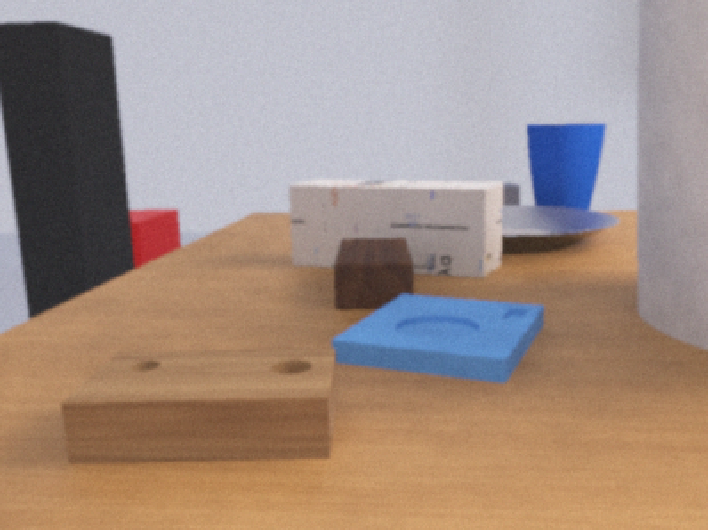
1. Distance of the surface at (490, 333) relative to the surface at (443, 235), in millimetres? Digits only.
191
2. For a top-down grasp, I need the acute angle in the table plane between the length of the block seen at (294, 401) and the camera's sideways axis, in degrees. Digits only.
1
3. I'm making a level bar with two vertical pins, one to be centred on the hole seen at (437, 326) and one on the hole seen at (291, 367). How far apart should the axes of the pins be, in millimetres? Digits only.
112
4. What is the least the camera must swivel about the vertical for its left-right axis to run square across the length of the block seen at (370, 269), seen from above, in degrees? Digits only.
2
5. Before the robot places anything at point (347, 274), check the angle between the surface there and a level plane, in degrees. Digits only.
88
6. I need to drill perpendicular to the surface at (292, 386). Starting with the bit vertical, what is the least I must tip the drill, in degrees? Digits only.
0
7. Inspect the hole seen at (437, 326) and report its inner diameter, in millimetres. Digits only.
44
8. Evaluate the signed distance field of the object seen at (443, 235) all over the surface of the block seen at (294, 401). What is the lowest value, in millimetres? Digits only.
252
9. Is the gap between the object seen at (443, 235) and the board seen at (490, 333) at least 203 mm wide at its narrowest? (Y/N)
N
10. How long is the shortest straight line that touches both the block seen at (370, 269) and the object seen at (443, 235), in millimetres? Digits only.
8
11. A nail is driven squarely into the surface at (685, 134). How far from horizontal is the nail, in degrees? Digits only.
3
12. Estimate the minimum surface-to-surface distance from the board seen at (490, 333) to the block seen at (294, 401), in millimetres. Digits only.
43
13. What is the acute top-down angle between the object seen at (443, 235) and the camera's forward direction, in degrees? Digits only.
65
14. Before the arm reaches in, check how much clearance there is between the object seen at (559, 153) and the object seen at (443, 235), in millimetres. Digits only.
227
